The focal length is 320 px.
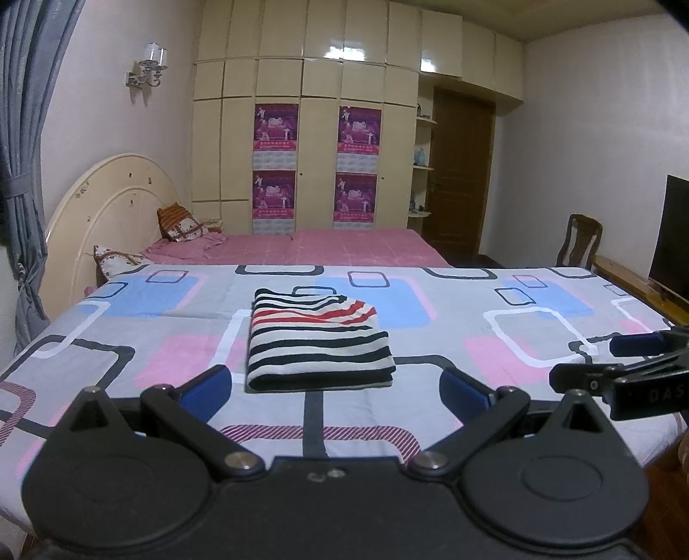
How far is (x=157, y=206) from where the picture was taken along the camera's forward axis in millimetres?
1889

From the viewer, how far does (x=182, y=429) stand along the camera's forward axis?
0.069m

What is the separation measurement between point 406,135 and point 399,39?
1005 millimetres

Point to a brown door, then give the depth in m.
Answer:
(460,172), 3.402 m

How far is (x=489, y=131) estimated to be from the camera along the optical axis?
321.6 cm

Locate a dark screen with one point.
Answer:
[671, 237]

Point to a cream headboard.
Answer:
(103, 215)

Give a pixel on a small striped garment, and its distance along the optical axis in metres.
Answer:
(318, 340), 0.511 metres

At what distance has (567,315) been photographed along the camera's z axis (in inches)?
28.84

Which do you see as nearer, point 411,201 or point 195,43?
point 195,43

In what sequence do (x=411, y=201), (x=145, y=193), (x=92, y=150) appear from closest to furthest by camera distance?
(x=92, y=150) < (x=145, y=193) < (x=411, y=201)

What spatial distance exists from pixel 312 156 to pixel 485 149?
2150mm

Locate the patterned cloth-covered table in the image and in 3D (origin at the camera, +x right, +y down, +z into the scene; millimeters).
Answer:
[430,353], at (172, 112, 574)

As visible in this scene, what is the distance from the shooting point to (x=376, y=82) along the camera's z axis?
8.181ft

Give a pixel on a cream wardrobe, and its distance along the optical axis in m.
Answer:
(310, 142), 2.684 m

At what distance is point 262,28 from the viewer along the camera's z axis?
6.968 ft

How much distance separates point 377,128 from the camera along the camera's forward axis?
269.6 cm

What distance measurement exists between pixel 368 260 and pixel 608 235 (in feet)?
6.627

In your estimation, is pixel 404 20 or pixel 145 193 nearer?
pixel 145 193

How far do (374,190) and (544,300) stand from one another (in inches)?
92.99

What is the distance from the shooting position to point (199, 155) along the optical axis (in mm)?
2563

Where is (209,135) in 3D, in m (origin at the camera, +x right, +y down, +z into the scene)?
(-1.163, -1.428, 2.499)

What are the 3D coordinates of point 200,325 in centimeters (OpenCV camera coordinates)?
(-27.5, 6.6, 59.8)
